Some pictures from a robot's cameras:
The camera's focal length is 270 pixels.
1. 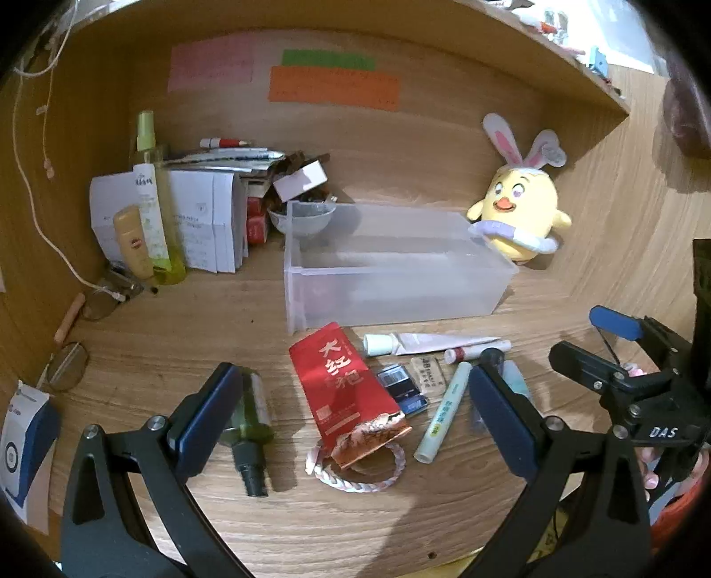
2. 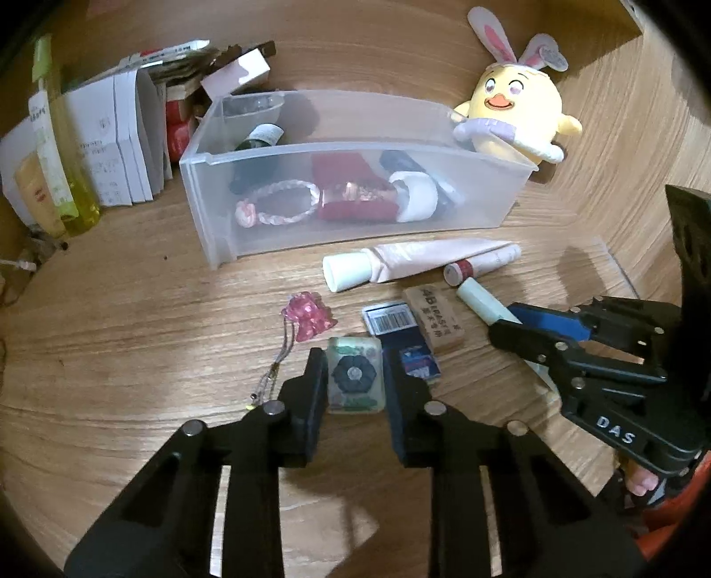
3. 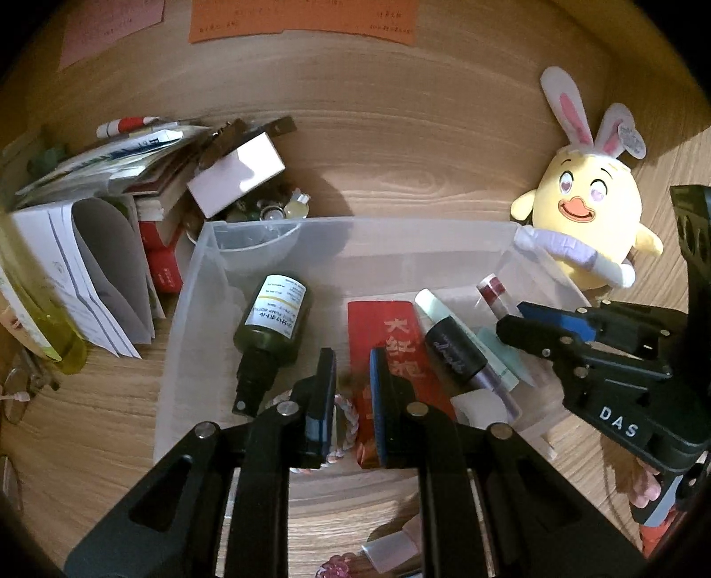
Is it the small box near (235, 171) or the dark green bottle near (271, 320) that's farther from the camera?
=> small box
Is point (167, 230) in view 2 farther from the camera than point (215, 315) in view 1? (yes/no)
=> No
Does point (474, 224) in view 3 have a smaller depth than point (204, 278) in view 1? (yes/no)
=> Yes
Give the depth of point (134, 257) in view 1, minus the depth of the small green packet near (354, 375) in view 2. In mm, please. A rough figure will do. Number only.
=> 149
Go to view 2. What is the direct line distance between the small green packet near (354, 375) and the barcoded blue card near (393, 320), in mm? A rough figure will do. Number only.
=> 42
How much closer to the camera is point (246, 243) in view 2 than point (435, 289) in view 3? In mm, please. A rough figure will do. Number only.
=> 86
